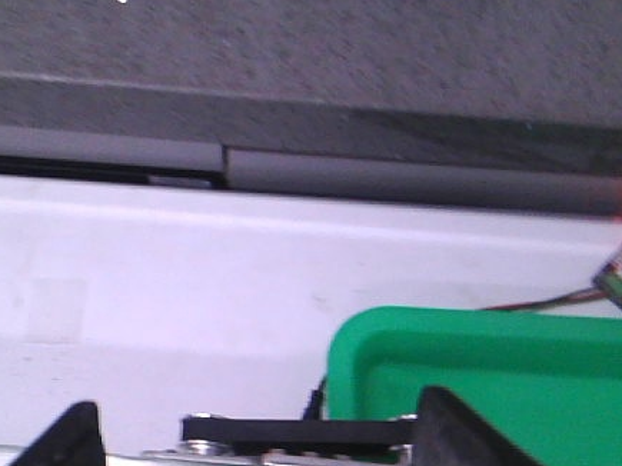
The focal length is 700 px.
spatial distance the spot at (x=16, y=220) to the spot at (x=258, y=206) (cm)	14.7
the green tray at (x=544, y=403) depth (from camera) (cm)	38.5
the spot at (x=60, y=209) distance to camera (cm)	42.2
the spot at (x=77, y=379) z-depth (cm)	36.2
distance from camera to the spot at (x=435, y=129) (cm)	37.8
measured depth of the spot at (x=258, y=206) (cm)	44.0
